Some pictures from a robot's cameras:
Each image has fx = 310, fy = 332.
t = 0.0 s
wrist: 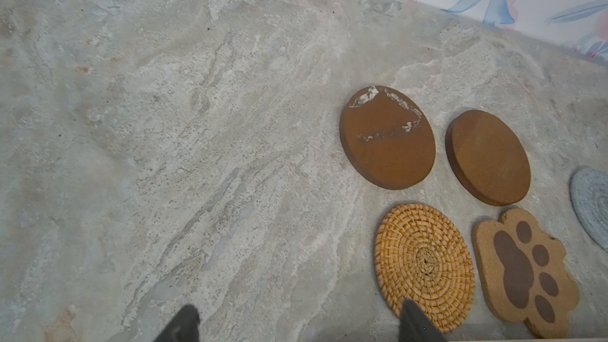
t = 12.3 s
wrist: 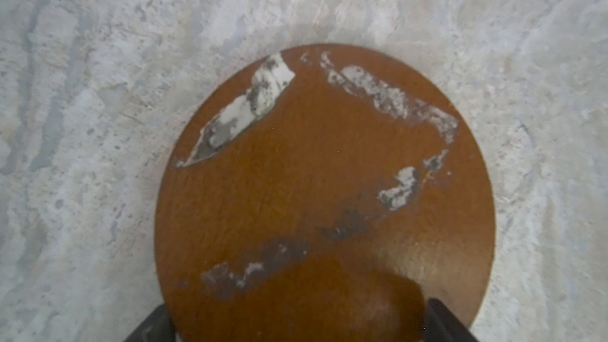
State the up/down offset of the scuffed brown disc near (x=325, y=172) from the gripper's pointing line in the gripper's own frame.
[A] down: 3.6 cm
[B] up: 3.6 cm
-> B
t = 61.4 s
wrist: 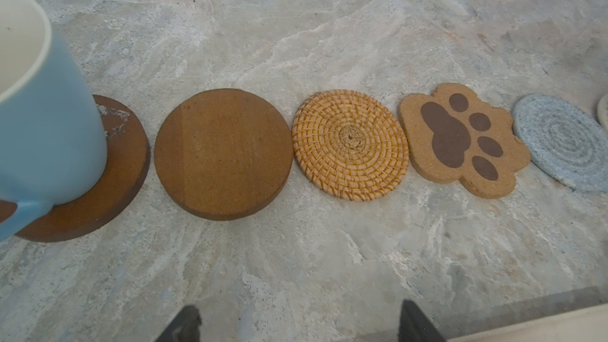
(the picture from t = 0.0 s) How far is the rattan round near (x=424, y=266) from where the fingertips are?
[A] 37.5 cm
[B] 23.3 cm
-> B
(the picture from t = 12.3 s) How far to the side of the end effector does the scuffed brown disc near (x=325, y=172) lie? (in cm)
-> Right: 1.1 cm.
